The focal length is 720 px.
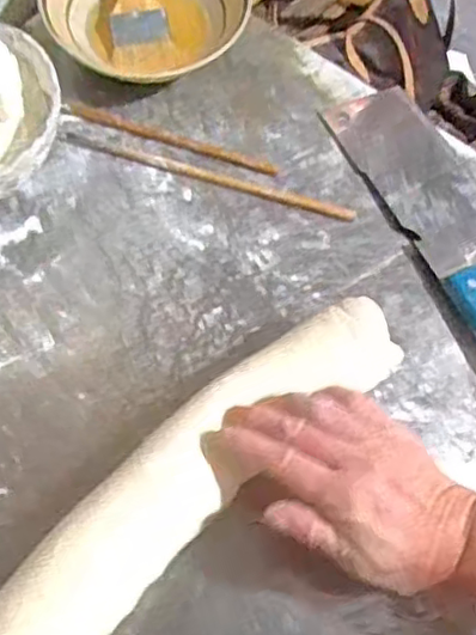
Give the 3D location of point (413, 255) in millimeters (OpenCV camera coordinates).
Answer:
(132, -46, 559)

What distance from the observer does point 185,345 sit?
522 millimetres

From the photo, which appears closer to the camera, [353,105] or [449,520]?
[449,520]

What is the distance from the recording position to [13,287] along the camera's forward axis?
53.3cm

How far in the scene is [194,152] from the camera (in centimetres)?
59.2

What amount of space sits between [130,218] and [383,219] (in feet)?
0.640

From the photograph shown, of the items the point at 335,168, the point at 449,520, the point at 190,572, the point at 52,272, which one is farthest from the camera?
the point at 335,168

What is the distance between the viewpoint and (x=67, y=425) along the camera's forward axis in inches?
19.39

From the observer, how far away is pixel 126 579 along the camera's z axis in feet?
1.346

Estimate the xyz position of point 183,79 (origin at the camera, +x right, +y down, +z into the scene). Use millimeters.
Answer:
(-46, -197, 622)

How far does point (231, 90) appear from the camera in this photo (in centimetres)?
62.2

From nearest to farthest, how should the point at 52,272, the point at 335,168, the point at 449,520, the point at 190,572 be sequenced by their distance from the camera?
the point at 449,520 < the point at 190,572 < the point at 52,272 < the point at 335,168

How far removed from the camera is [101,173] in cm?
57.5

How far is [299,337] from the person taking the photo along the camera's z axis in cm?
46.6

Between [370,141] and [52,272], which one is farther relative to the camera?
[370,141]

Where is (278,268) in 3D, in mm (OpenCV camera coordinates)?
(30, -36, 555)

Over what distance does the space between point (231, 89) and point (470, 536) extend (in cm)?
41.1

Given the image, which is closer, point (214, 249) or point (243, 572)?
point (243, 572)

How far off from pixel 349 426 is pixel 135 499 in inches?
5.27

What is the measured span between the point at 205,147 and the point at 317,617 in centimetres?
36.7

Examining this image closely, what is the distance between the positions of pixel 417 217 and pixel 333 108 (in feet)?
0.403

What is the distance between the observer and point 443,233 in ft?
1.852

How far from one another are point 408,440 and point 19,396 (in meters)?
0.269
